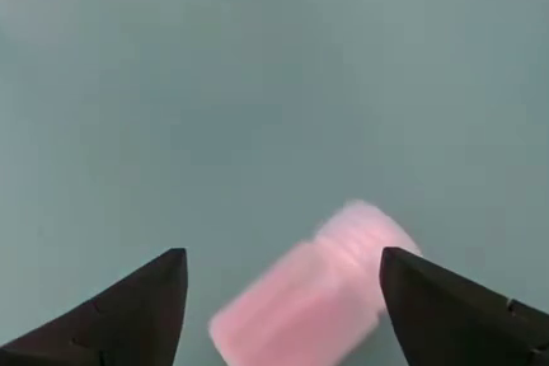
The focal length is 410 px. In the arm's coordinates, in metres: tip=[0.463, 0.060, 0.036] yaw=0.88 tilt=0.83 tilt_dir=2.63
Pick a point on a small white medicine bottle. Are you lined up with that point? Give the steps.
Small white medicine bottle: pixel (308, 308)
Spot straight below the gripper: (289, 280)
Offset right in the image ≈ 0.006 m
Offset up in the image ≈ -0.008 m
Image right, in the arm's axes = (cos(yaw), sin(yaw)) = (cos(0.88), sin(0.88)) = (0.637, 0.771)
Image up, in the arm's axes = (-sin(yaw), cos(yaw)) = (-0.771, 0.637)
Move = offset right × image right + offset up × image up = 0.006 × (0.637, 0.771) + (-0.008) × (-0.771, 0.637) = (0.010, 0.000) m
Goal = tip + move = (0.463, 0.060) + (0.010, 0.000) = (0.473, 0.060) m
Distance to move = √(0.010² + 0.000²) = 0.010 m
Lined up (within 0.02 m)? 0.010 < 0.02, so yes
